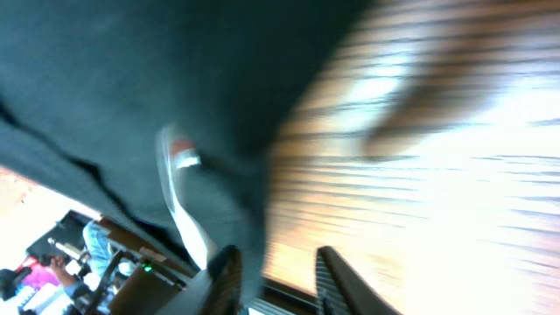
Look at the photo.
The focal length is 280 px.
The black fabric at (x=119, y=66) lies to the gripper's left.
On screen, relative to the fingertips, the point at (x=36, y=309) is lower.
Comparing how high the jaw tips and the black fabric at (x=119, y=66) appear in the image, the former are lower.
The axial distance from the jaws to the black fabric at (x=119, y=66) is 0.040 meters.
